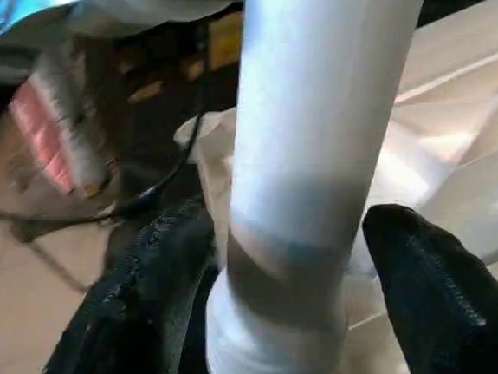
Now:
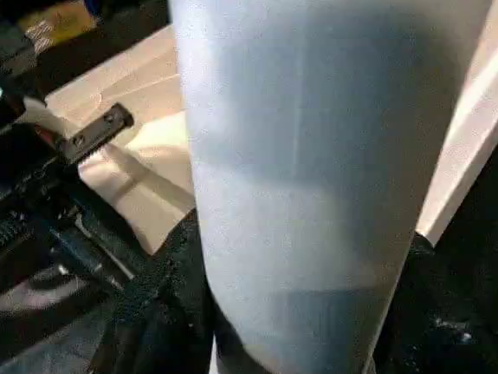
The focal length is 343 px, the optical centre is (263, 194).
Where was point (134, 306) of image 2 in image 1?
on the gripper
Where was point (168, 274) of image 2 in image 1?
on the gripper
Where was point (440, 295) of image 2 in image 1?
on the gripper
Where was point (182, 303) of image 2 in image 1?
on the gripper
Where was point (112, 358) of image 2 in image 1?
on the gripper
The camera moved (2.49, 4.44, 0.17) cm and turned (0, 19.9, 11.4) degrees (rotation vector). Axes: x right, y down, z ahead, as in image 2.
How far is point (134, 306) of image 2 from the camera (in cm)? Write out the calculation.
Same point in image 1: it moves with the camera, so can't triangulate
Estimated depth: about 6.3 cm
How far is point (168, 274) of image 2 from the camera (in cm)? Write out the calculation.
Same point in image 1: it moves with the camera, so can't triangulate
Estimated depth: about 7.0 cm
